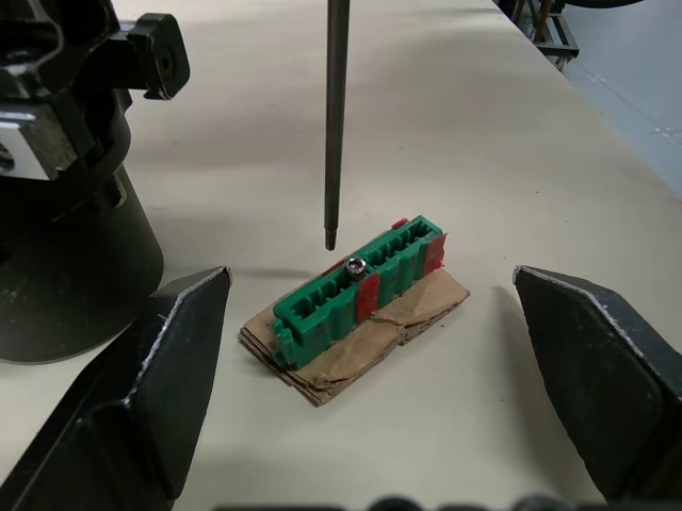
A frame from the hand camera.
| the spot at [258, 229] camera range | 12.3 centimetres. |
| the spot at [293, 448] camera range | 8.3 centimetres. |
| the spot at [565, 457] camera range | 8.1 centimetres. |
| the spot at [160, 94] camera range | 7.2 centimetres. |
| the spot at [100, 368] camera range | 6.0 centimetres. |
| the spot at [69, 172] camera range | 7.0 centimetres. |
